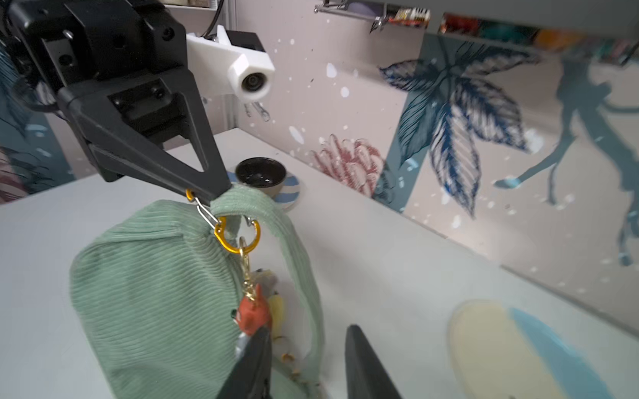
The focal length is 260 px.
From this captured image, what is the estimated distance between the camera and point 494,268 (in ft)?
1.78

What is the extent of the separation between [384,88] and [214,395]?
0.59 meters

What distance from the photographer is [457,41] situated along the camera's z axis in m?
0.48

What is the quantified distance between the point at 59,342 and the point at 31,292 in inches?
4.00

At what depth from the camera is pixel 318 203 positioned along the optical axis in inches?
24.06

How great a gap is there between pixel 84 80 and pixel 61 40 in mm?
17

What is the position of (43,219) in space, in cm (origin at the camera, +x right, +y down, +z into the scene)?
(-51.0, 3.4, 45.0)

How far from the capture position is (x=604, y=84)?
1.340ft

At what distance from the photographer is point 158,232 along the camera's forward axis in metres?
0.18

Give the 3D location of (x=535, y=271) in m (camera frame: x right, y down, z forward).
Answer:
(0.449, 0.140, 0.564)

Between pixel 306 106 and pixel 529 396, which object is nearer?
pixel 529 396

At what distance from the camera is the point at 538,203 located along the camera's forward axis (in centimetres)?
51.7

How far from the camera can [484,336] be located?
16.40 inches

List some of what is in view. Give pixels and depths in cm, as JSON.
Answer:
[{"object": "yellow clip", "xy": [222, 240], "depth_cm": 13.8}]

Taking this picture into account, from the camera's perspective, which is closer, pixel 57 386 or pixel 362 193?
pixel 57 386

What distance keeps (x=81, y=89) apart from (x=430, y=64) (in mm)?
565

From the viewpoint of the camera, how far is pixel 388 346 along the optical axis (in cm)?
38.4

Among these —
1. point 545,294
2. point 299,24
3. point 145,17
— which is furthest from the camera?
point 299,24
